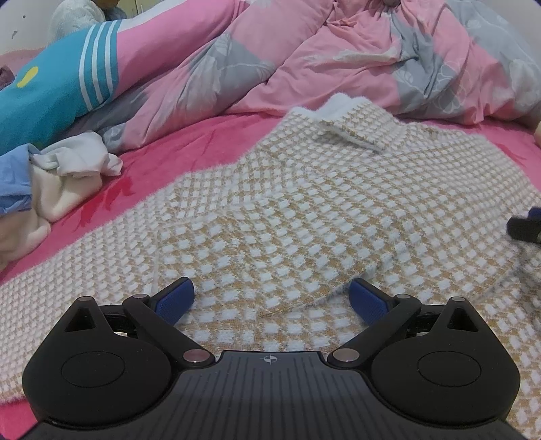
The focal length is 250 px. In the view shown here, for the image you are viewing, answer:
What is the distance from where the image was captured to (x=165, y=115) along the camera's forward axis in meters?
0.36

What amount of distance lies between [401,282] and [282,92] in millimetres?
363

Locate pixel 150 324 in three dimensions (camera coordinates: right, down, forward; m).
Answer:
(-0.041, 0.034, 0.073)

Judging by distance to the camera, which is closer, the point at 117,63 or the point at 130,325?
the point at 130,325

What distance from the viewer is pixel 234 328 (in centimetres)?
12.5

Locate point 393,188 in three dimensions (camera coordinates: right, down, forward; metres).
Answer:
(0.095, -0.028, 0.182)

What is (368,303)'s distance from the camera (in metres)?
0.11

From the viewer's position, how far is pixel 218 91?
38.2 centimetres

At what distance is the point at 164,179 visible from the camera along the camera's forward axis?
0.29 m

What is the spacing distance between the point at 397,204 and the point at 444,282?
0.224ft

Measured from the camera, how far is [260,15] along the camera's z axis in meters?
0.38

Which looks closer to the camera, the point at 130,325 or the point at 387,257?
the point at 130,325

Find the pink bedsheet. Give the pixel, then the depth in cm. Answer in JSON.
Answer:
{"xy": [210, 141], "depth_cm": 34.6}

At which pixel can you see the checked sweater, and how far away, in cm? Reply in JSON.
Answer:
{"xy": [303, 203], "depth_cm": 19.1}

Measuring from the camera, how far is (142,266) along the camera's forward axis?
17.4 cm

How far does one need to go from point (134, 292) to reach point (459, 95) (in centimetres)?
50.3

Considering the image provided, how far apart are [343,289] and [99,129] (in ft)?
1.62

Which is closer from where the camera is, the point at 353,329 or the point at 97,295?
the point at 353,329

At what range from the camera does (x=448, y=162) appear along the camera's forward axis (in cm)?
20.7
